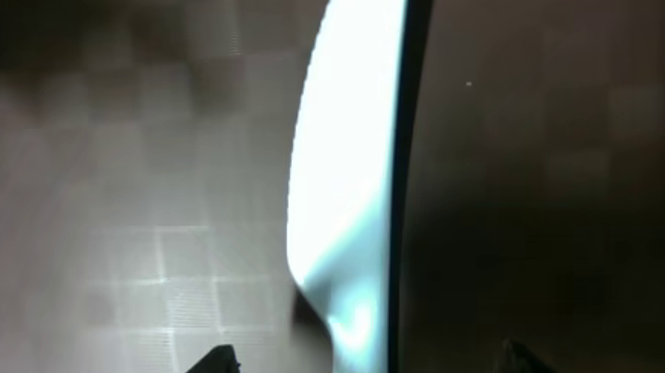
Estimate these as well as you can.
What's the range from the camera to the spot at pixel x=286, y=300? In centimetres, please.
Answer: 11 centimetres
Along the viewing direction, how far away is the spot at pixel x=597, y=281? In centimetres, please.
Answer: 10 centimetres
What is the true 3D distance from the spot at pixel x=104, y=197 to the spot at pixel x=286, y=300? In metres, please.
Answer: 0.05 metres
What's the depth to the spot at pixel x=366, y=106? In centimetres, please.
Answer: 10 centimetres
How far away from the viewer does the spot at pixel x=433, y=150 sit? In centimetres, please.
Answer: 10 centimetres
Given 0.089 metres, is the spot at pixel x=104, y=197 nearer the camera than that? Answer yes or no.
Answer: no
